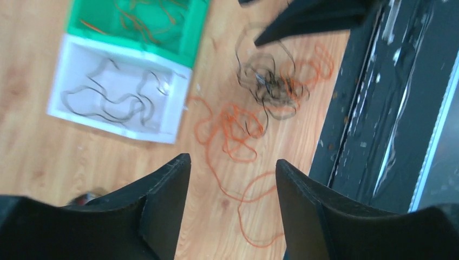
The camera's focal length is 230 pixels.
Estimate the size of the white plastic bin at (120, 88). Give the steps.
Real size ~ 18.8 cm
Edge pixels: (54, 76), (183, 105)
Size in pixels = sqrt((183 - 54)**2 + (105 - 76)**2) = 132 px
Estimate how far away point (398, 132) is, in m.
0.35
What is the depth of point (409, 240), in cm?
4.1
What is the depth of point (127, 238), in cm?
6.4
